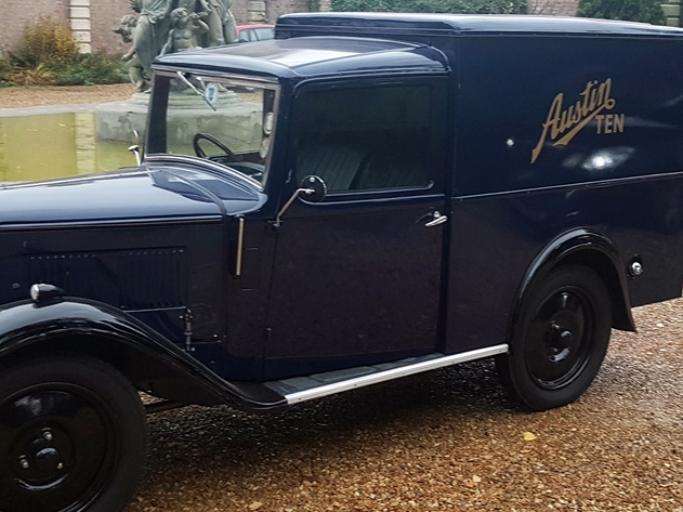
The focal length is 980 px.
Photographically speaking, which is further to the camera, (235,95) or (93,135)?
(93,135)

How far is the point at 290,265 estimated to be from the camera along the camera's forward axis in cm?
413

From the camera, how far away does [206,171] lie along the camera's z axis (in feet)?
14.5

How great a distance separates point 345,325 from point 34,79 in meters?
20.0

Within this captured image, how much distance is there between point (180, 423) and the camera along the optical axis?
483 cm

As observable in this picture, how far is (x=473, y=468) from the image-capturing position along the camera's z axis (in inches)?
173

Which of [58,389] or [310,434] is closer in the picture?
[58,389]

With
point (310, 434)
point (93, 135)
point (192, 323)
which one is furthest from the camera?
point (93, 135)

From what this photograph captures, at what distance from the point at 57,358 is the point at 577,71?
113 inches

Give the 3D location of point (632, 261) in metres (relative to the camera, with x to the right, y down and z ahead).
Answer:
(1.57, 0.03, 5.37)

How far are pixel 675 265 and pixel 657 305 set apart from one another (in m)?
1.90

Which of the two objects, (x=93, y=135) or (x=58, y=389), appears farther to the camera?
(x=93, y=135)

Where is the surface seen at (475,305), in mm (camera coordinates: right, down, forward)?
(641, 238, 4712)

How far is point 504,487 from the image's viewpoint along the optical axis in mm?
4213

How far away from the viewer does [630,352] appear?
6.32m

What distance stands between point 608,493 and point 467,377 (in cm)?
159

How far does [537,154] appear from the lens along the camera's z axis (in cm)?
476

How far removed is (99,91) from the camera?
21.5m

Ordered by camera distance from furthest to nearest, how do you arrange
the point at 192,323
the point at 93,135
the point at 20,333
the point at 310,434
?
the point at 93,135 → the point at 310,434 → the point at 192,323 → the point at 20,333

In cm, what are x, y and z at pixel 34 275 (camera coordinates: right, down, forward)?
(-117, 7, 368)

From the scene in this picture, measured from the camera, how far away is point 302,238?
162 inches

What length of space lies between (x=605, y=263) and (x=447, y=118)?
138cm

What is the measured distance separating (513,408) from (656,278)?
1.15 meters
